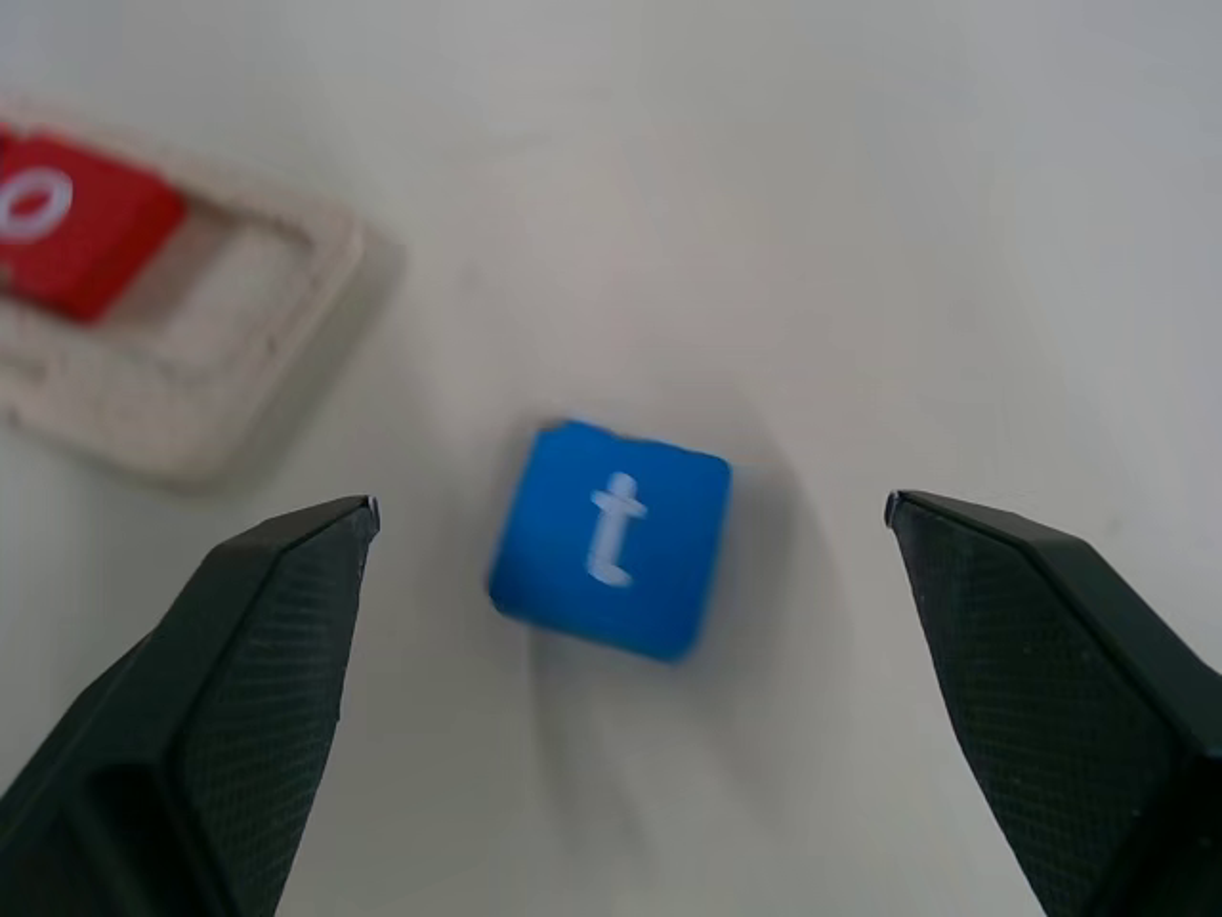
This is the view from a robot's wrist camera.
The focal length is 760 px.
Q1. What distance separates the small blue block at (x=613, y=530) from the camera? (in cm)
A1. 12.0 centimeters.

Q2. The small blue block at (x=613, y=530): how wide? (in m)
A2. 0.033 meters.

